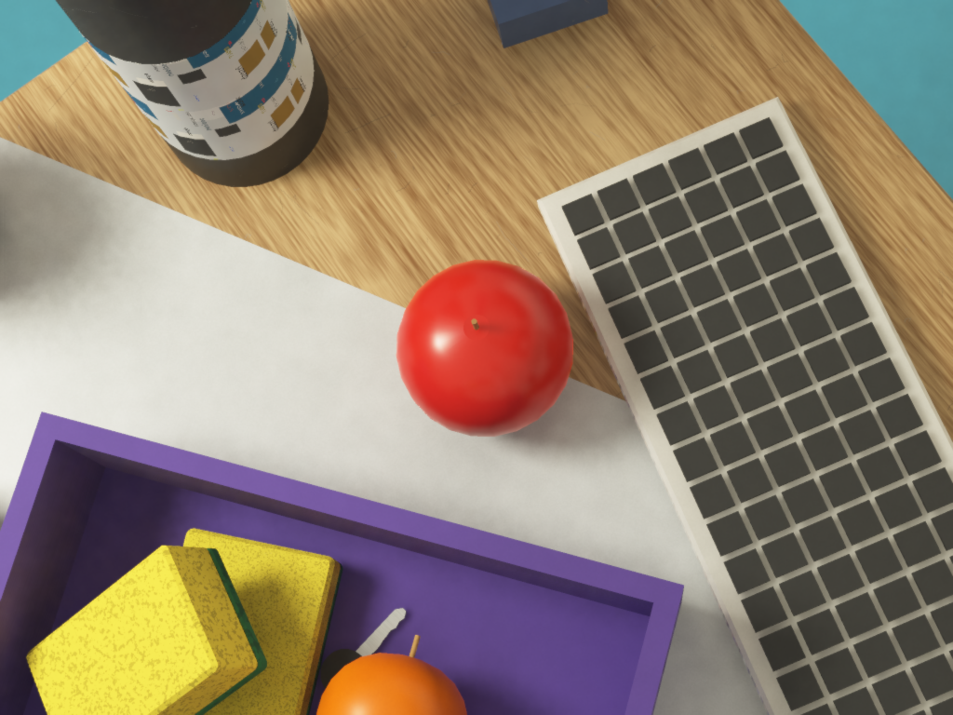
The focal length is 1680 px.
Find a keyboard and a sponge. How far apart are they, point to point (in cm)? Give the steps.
Keyboard: at (775, 412), depth ~ 78.7 cm
Sponge: at (152, 642), depth ~ 72.5 cm
Difference in the image plane ~ 29.7 cm
Depth difference = 78.7 - 72.5 = 6.2 cm
Straight-line distance = sqrt(difference in the image plane**2 + depth difference**2) = sqrt(29.7**2 + 6.2**2) = 30.3 cm
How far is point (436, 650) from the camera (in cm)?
79.1
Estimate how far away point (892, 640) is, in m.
0.76
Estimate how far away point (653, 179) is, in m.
0.82
